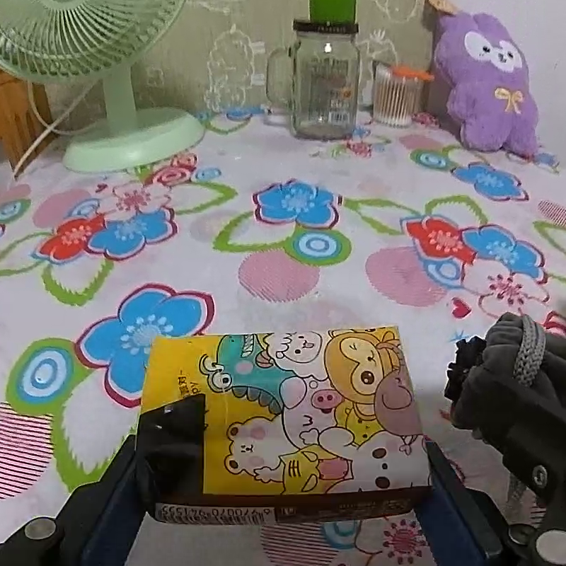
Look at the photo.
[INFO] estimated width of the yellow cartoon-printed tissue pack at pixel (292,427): 4.9 centimetres
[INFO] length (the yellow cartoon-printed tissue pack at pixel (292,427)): 7.2 centimetres
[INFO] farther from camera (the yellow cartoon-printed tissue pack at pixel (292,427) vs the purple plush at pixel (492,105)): the purple plush
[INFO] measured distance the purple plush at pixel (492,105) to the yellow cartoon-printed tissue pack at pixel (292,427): 51.8 centimetres
